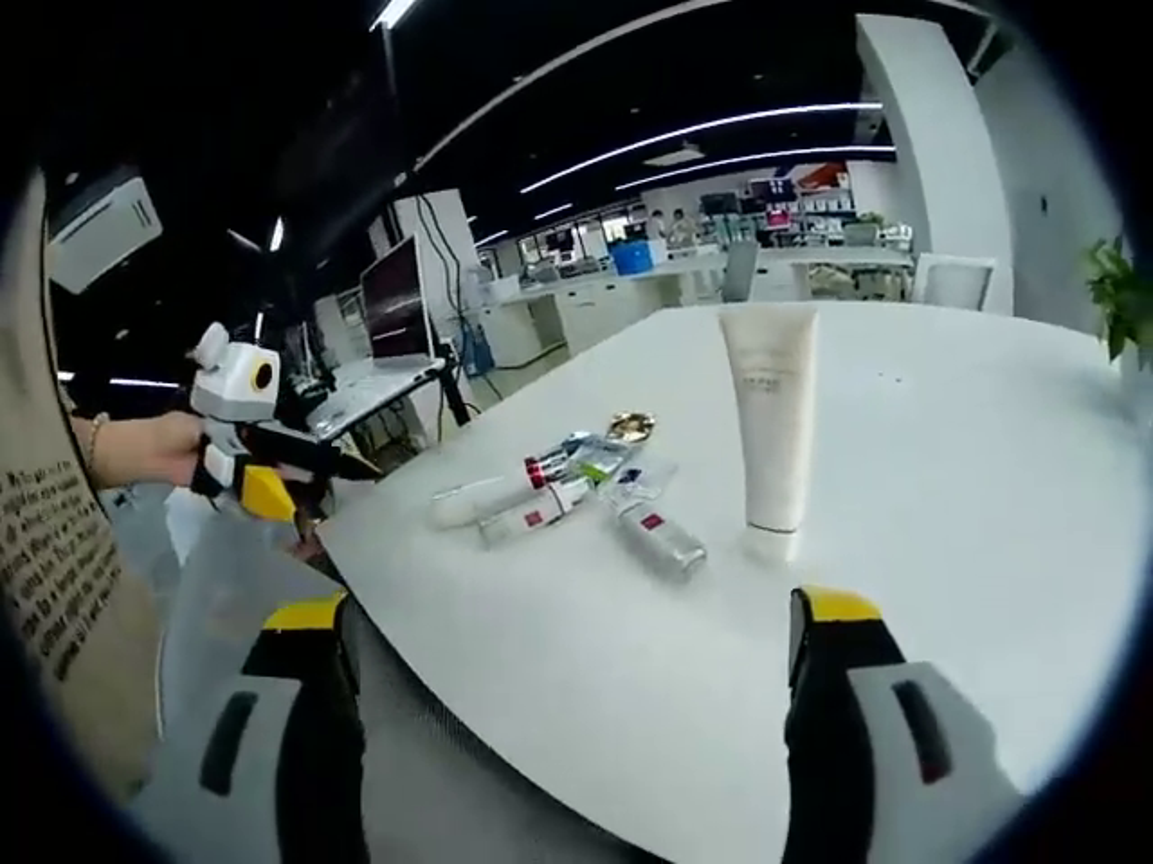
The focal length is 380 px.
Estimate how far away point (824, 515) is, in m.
0.265
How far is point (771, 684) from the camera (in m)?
0.164
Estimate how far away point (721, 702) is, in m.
0.166
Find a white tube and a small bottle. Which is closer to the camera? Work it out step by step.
White tube: pixel (770, 337), depth ≈ 19.0 cm
Small bottle: pixel (559, 499), depth ≈ 37.0 cm
Compare the depths: 19.0 < 37.0
Answer: white tube
